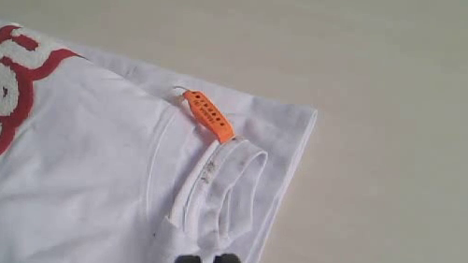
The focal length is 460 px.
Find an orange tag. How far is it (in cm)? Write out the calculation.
Position in the image: (206, 112)
Opposite edges: (184, 91), (231, 138)
Size in the image = sqrt((231 - 184)^2 + (138 - 91)^2) = 66 px
True size: about 5.4 cm
Distance = focal length * true size / size in the image = 460 * 5.4 / 66 = 37.6 cm
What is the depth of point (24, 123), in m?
0.365
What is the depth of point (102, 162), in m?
0.349
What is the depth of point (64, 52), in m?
0.394
